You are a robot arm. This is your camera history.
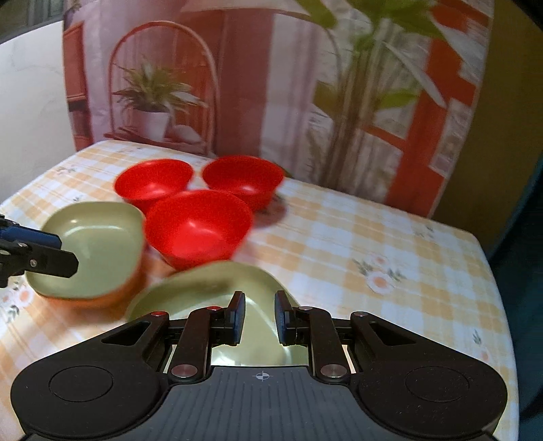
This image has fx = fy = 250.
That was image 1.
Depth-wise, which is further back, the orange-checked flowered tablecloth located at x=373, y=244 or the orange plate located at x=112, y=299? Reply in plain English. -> Checking the orange-checked flowered tablecloth located at x=373, y=244 against the orange plate located at x=112, y=299, the farther from the camera turns out to be the orange-checked flowered tablecloth.
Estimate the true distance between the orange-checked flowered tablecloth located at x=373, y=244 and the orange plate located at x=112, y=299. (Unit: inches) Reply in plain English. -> The segment joining the orange-checked flowered tablecloth located at x=373, y=244 and the orange plate located at x=112, y=299 has a length of 13.2 inches.
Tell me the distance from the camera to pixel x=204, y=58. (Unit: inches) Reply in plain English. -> Pixel x=204, y=58 appears at a camera distance of 17.7 inches.
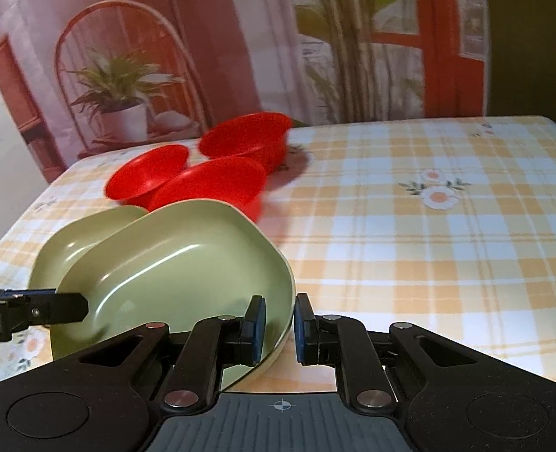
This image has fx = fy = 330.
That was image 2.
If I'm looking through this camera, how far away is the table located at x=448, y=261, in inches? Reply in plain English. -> From the viewpoint of this photo, the table located at x=448, y=261 is 9.4 inches away.
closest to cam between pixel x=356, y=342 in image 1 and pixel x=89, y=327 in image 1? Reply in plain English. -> Comparing pixel x=356, y=342 in image 1 with pixel x=89, y=327 in image 1, the nearer to the camera is pixel x=356, y=342 in image 1.
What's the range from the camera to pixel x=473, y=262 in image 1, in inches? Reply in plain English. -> The distance between the camera and pixel x=473, y=262 in image 1 comes out to 12.8 inches.
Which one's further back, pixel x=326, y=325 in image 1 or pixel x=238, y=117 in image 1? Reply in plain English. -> As for pixel x=326, y=325 in image 1 and pixel x=238, y=117 in image 1, the farther away is pixel x=238, y=117 in image 1.
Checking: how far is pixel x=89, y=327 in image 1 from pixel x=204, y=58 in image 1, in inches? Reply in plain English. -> A string stretched from pixel x=89, y=327 in image 1 to pixel x=204, y=58 in image 1 would measure 21.5 inches.
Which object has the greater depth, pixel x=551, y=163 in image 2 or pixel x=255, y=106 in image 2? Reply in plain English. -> Seen from the camera, of pixel x=551, y=163 in image 2 and pixel x=255, y=106 in image 2 the further one is pixel x=255, y=106 in image 2.
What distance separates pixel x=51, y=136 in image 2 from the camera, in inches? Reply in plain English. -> Pixel x=51, y=136 in image 2 is at a depth of 30.9 inches.
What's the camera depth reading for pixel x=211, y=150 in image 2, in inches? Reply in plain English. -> The camera sees pixel x=211, y=150 in image 2 at a depth of 16.0 inches.
